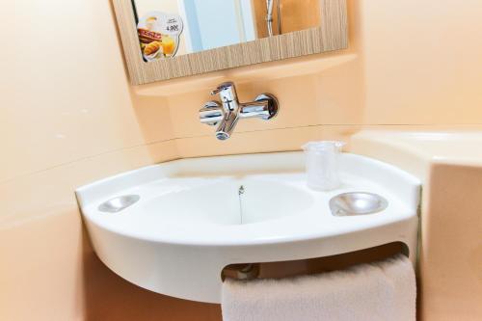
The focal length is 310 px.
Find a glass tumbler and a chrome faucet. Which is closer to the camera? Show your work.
Glass tumbler: pixel (323, 164), depth ≈ 68.0 cm
Chrome faucet: pixel (235, 110), depth ≈ 78.6 cm
Compare the depths: 68.0 < 78.6
Closer to the camera: glass tumbler
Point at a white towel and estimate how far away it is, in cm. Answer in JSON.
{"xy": [328, 295], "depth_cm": 48.7}
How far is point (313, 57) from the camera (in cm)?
68.3
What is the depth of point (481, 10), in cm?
54.9
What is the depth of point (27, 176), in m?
0.686
